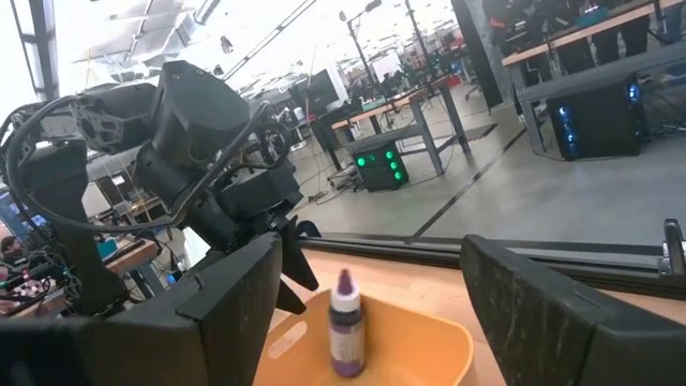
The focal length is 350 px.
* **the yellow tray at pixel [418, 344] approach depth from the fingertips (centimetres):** 13.6
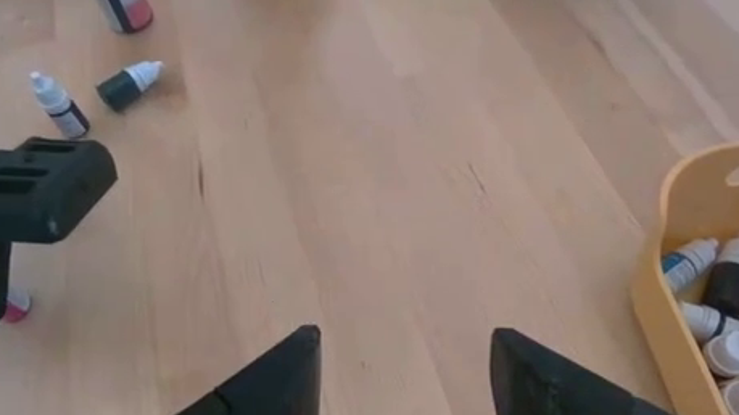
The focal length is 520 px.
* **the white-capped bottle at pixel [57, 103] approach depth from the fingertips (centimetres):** 25.4
